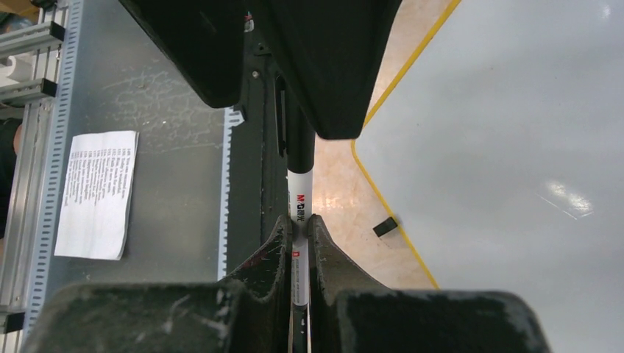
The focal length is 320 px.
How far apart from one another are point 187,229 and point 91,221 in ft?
0.623

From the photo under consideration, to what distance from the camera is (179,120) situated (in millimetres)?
513

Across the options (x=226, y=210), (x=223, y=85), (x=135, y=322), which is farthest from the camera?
(x=226, y=210)

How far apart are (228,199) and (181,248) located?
106 mm

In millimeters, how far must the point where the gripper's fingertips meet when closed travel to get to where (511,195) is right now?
192

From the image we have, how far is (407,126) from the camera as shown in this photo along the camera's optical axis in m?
0.316

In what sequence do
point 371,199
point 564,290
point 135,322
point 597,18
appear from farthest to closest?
point 371,199 > point 564,290 > point 597,18 > point 135,322

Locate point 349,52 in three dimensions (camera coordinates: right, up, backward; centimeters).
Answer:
(0.8, 2.6, -6.5)

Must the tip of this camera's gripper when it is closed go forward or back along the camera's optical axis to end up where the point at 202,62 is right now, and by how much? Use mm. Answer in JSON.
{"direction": "back", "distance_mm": 44}

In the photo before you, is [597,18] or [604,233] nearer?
[597,18]

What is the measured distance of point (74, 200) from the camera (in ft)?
1.805

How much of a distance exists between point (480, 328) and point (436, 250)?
1.084ft

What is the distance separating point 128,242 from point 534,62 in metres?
0.563

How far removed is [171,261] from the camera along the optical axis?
1.568 ft

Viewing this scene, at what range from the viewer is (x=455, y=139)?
27.7cm

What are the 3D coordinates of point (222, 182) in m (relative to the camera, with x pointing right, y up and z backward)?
(-0.133, -0.005, -0.472)

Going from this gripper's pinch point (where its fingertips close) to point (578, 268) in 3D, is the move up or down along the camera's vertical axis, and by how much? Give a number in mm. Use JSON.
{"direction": "down", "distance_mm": 43}

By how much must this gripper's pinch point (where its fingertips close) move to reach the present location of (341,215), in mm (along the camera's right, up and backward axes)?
(42, -27, -269)

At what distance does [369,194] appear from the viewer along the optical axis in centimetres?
41.2

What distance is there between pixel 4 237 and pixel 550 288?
838mm

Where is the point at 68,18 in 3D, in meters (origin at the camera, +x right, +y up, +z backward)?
(-0.500, 0.328, -0.645)

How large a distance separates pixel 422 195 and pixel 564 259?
0.128 m

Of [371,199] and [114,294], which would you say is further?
[371,199]

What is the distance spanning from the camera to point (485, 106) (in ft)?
0.810

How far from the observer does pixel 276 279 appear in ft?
0.244

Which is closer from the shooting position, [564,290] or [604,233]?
[604,233]

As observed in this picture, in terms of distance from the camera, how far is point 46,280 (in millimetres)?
543
